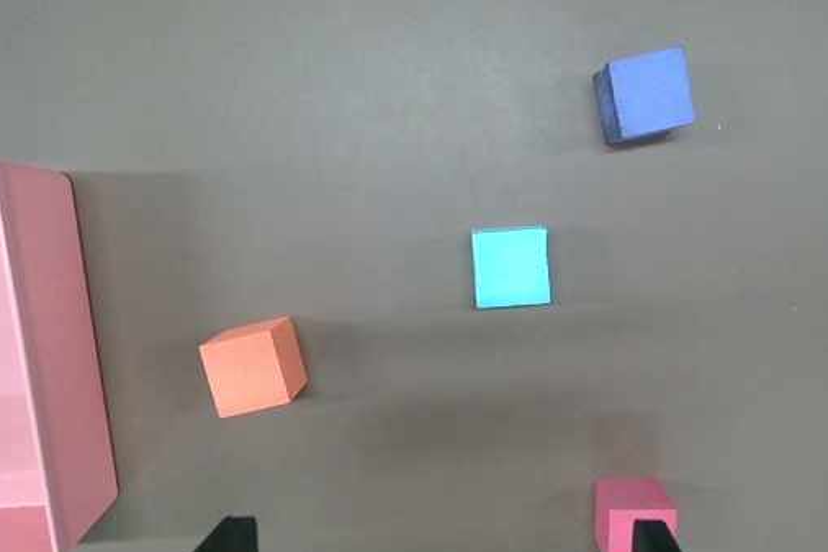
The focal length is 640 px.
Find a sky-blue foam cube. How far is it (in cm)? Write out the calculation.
Location: (509, 267)
Endpoints: (508, 229), (514, 307)
Size in pixels = sqrt((514 - 508)^2 + (307 - 229)^2) = 78 px
Real size ≈ 6.2 cm
Distance = focal length * real size / size in pixels = 640 * 6.2 / 78 = 50.9 cm
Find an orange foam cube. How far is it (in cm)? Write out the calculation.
Location: (254, 366)
Endpoints: (208, 380), (301, 355)
Size in pixels = sqrt((301 - 208)^2 + (380 - 355)^2) = 96 px
Real size ≈ 7.8 cm
Distance = focal length * real size / size in pixels = 640 * 7.8 / 96 = 52.0 cm
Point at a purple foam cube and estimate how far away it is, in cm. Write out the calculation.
Location: (643, 94)
Endpoints: (635, 56), (653, 136)
Size in pixels = sqrt((653 - 635)^2 + (136 - 56)^2) = 82 px
Real size ≈ 6.1 cm
Distance = focal length * real size / size in pixels = 640 * 6.1 / 82 = 47.6 cm
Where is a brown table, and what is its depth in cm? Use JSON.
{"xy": [287, 59], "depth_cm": 52.6}
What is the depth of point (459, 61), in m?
0.53
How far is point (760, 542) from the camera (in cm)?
61.4
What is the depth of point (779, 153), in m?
0.55
